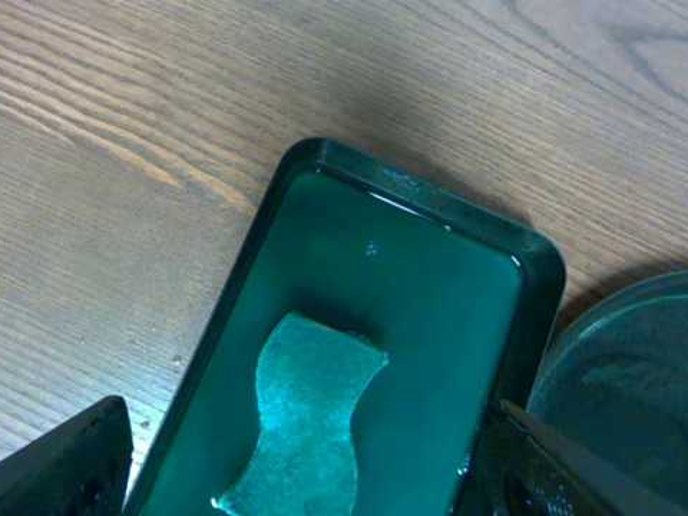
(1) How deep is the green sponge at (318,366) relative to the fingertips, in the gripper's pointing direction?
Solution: 143 mm.
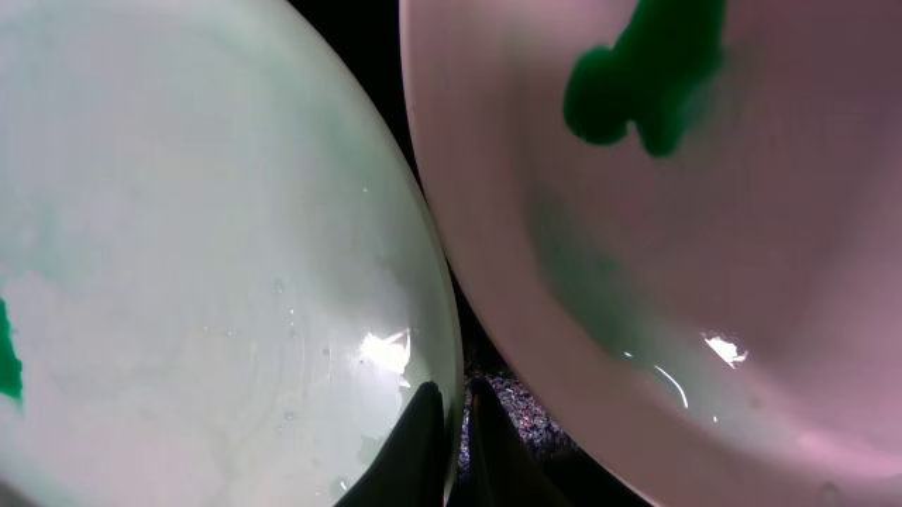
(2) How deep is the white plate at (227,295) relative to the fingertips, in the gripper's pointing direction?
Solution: 25 mm.
